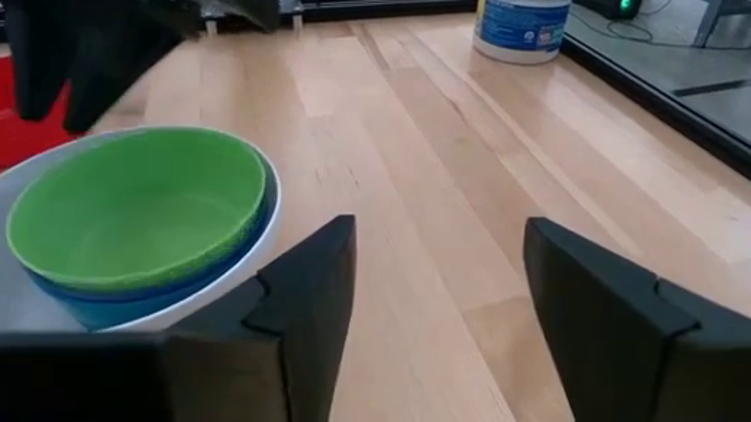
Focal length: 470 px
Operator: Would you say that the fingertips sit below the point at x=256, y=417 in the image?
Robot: no
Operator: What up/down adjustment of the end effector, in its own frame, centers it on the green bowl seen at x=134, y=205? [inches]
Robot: 3.1 inches down
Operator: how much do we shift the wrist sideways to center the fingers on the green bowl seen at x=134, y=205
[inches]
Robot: 7.2 inches to the left
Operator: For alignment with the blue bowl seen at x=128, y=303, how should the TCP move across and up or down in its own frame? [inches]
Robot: 5.2 inches to the left / 3.1 inches down
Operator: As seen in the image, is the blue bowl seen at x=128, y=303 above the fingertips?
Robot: no
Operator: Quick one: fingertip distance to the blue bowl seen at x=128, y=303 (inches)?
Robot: 6.8 inches
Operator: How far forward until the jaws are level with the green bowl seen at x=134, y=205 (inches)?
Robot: 6.9 inches
